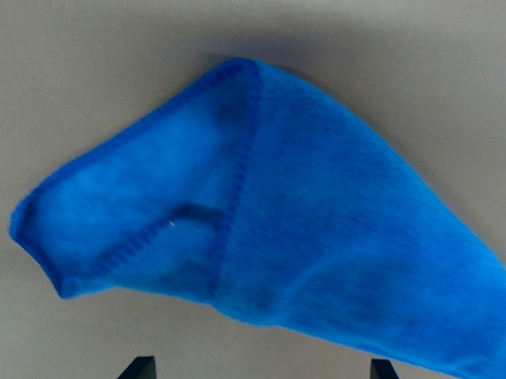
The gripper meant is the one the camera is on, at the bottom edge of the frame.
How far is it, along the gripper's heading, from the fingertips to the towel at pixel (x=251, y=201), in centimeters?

The fingertips would draw level with the towel at pixel (x=251, y=201) after a forward move of 1.8 cm.

